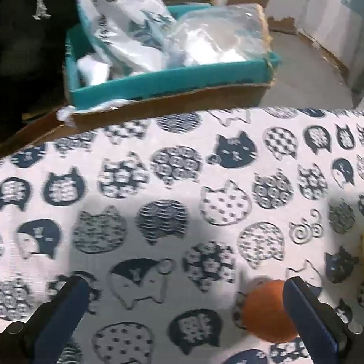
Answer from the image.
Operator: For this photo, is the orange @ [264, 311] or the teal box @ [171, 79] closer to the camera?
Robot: the orange
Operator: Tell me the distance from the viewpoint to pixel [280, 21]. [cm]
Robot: 125.5 centimetres
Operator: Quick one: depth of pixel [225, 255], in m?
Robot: 0.171 metres
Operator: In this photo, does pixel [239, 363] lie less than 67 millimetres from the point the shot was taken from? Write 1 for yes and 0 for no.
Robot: 0
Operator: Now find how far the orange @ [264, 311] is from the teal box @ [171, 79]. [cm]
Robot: 30.6 centimetres
